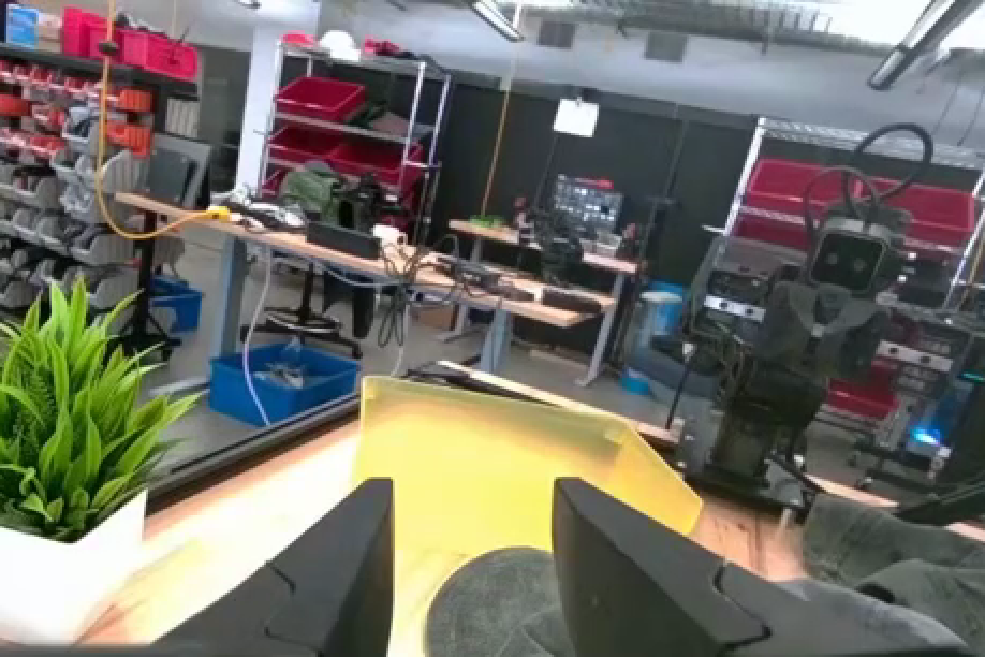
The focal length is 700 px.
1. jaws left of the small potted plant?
No
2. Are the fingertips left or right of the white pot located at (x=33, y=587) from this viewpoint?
Right
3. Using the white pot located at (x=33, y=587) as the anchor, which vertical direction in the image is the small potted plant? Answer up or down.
Up
